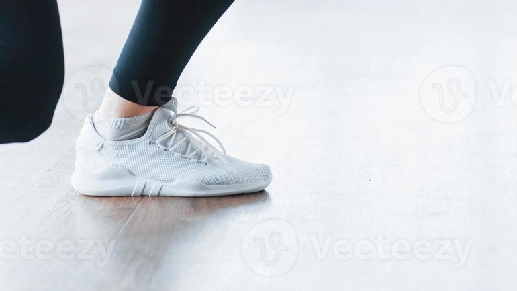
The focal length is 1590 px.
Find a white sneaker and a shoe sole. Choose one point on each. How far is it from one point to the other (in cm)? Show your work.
White sneaker: pixel (162, 163), depth ≈ 203.1 cm
Shoe sole: pixel (151, 187), depth ≈ 203.0 cm
Difference across the image ≈ 3.4 cm
Depth difference = 203.1 − 203.0 = 0.1 cm
Total distance = √(difference across the image² + depth difference²) = √(3.4² + 0.1²) = 3.4 cm
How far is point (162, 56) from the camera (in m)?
1.951
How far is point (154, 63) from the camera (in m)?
1.958
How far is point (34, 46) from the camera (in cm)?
178.7
